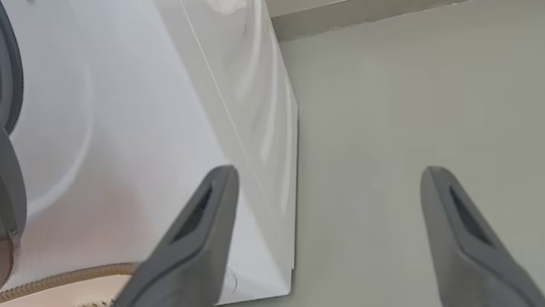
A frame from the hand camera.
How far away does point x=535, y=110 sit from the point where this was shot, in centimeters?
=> 69.4 centimeters
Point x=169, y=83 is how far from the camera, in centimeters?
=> 38.8 centimeters
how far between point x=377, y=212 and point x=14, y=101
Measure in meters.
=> 0.453 meters
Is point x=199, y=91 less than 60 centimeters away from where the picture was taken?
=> yes
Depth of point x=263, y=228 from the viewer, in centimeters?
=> 52.1 centimeters
